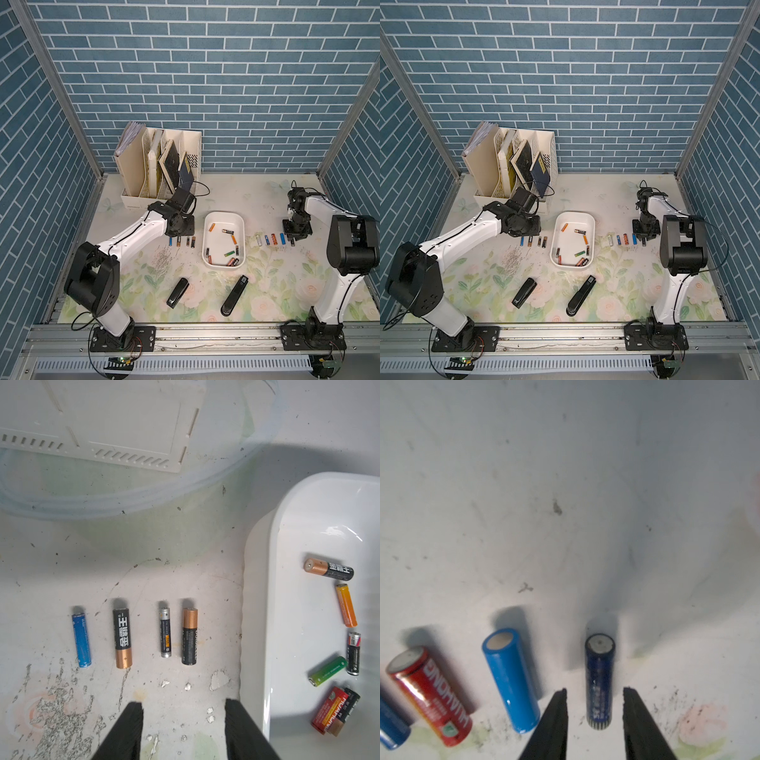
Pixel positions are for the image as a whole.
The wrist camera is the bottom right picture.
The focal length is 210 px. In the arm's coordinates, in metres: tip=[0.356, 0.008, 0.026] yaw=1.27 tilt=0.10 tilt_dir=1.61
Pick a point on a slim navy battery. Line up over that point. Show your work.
Slim navy battery: pixel (598, 680)
Where the gripper would land: (589, 692)
Error right in the image ~ 0.004 m
Error up in the image ~ 0.008 m
Image right, in the arm's axes = (cos(yaw), sin(yaw)) = (cos(1.27), sin(1.27)) = (0.296, 0.955)
Image up, in the arm's axes = (-sin(yaw), cos(yaw)) = (-0.955, 0.296)
Move = error right * image right + error up * image up = 0.004 * (0.296, 0.955) + 0.008 * (-0.955, 0.296) = (-0.006, 0.006) m
Target = tip + move = (0.356, 0.008) + (-0.006, 0.006) = (0.350, 0.014) m
Distance to move = sqrt((-0.006)**2 + 0.006**2) = 0.008 m
Lined up to begin with (within 0.02 m)? 0.008 < 0.02, so yes
